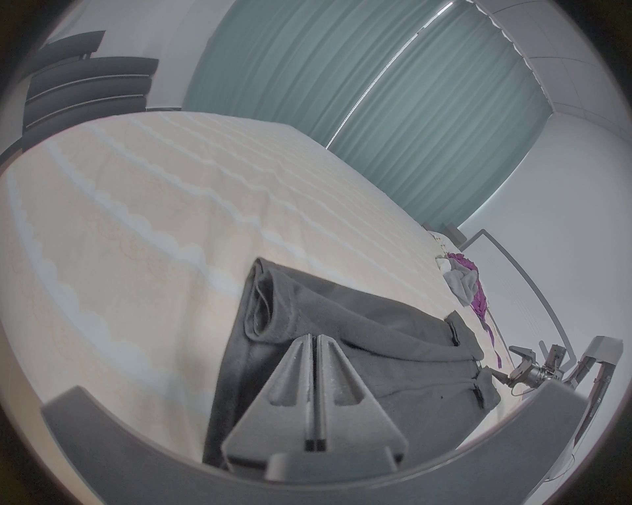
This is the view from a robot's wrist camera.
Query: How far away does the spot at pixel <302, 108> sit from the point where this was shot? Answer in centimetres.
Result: 119.8 cm
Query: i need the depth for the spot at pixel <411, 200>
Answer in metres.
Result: 1.551 m
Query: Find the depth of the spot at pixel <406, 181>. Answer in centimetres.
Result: 146.2 cm
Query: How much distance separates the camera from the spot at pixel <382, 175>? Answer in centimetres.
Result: 145.4 cm
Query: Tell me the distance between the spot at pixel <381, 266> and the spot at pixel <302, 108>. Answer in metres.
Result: 1.580 m
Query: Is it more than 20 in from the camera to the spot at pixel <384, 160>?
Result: Yep
